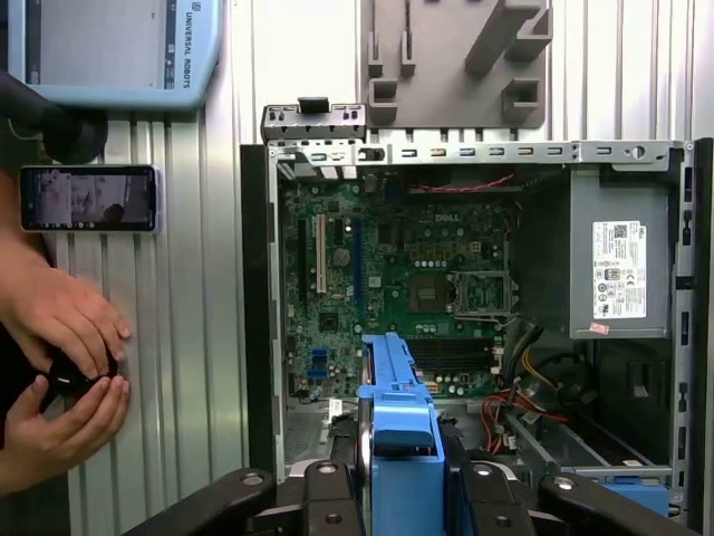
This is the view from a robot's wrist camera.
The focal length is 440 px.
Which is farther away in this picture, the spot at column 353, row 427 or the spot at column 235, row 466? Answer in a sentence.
As for the spot at column 353, row 427 and the spot at column 235, row 466, the farther away is the spot at column 235, row 466.

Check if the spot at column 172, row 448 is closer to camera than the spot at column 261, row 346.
No.

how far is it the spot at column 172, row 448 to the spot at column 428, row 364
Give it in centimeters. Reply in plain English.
Straight-line distance, the spot at column 172, row 448 to the spot at column 428, row 364: 32.3 cm.

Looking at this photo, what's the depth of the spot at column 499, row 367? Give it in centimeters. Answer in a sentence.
The depth of the spot at column 499, row 367 is 48.8 cm.

